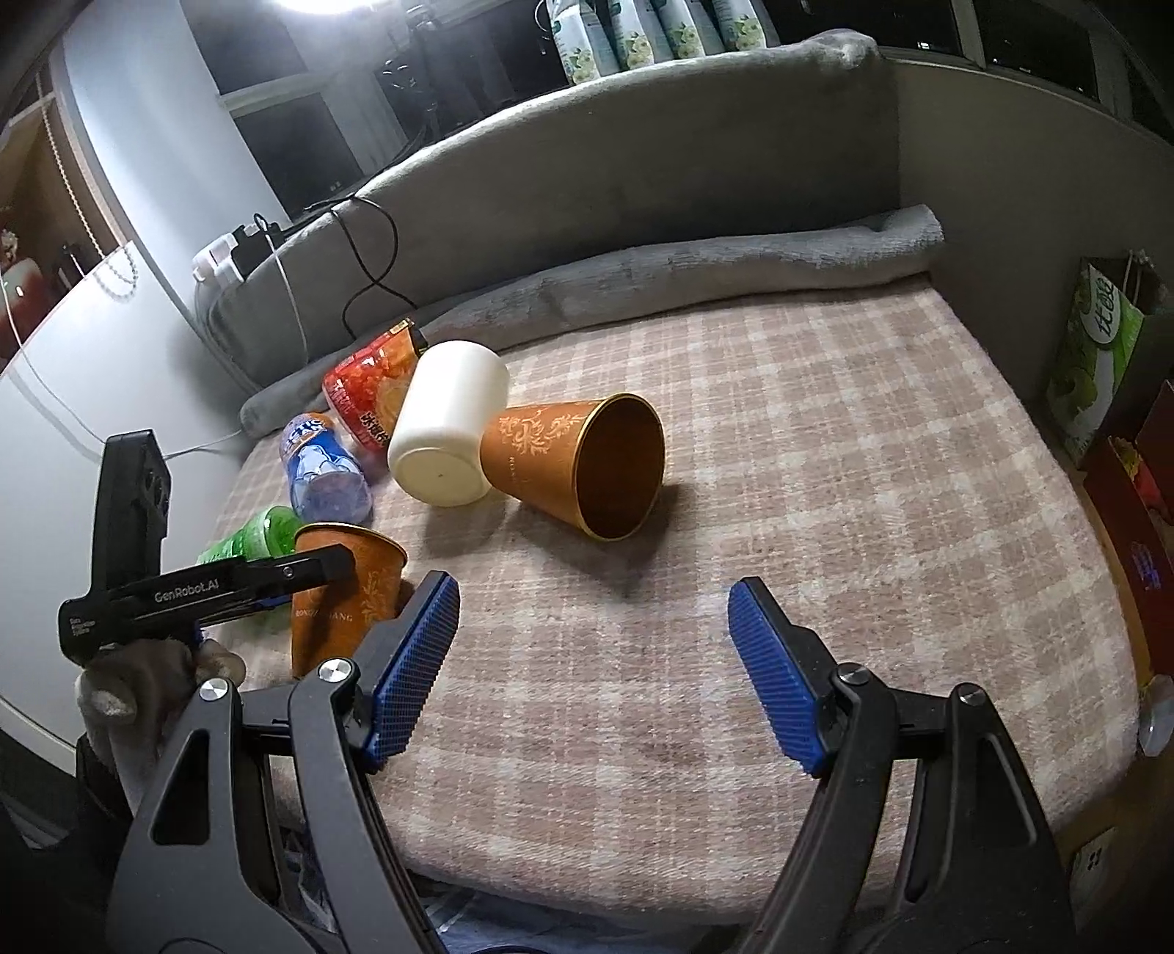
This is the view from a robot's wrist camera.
### I'm about to grab the orange paper cup located at (596, 488). How wide is it?
Approx. 62 millimetres.

### How far does the orange paper cup located at (596, 488) extend at its longest?
Approx. 95 millimetres.

### What is the distance between the white cup located at (458, 392) and the green bottle located at (266, 534), measured point to point?
Approx. 178 millimetres.

